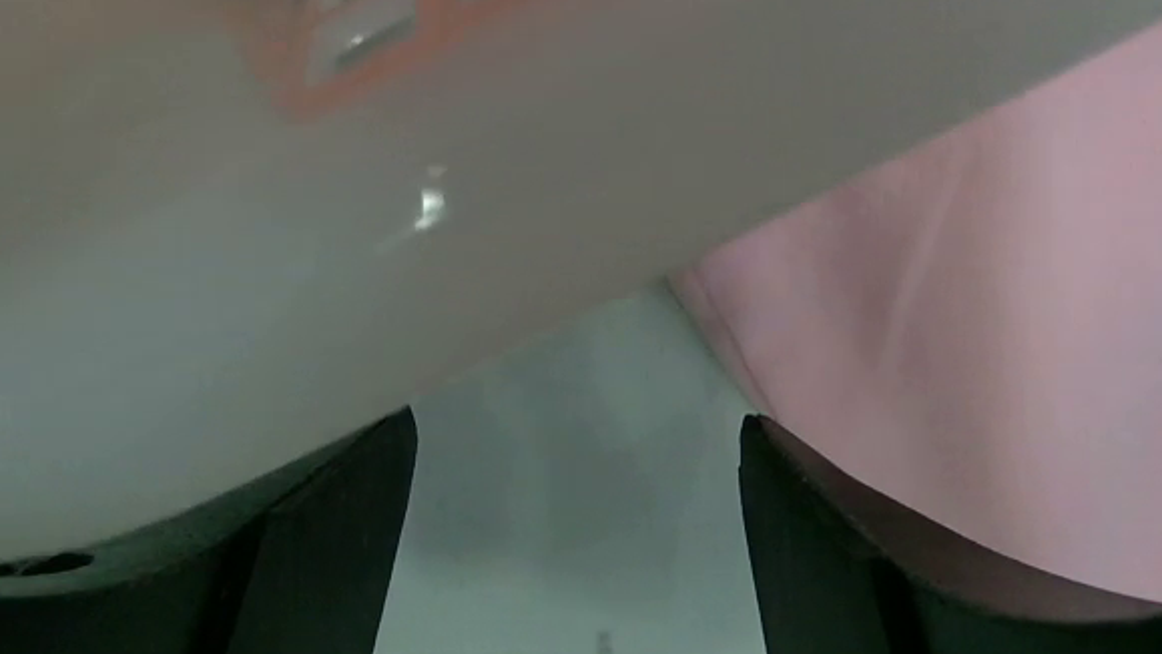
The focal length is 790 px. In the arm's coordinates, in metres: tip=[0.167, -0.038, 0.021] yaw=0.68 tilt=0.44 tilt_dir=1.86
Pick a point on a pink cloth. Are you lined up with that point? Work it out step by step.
Pink cloth: pixel (1002, 325)
Spot straight below the gripper: (563, 382)
Gap right in the image ≈ 0.096 m
Gap up in the image ≈ 0.009 m
Image right, in the arm's axes = (cos(yaw), sin(yaw)) = (cos(0.68), sin(0.68)) = (0.778, 0.629)
Image up, in the arm's axes = (-sin(yaw), cos(yaw)) = (-0.629, 0.778)
Move = gap right · image right + gap up · image up = 0.096 · (0.778, 0.629) + 0.009 · (-0.629, 0.778) = (0.069, 0.067) m
Target = tip + move = (0.167, -0.038) + (0.069, 0.067) = (0.236, 0.029) m
Distance to move = √(0.069² + 0.067²) = 0.096 m
Lined up (within 0.02 m)? 0.096 ≥ 0.02, so no
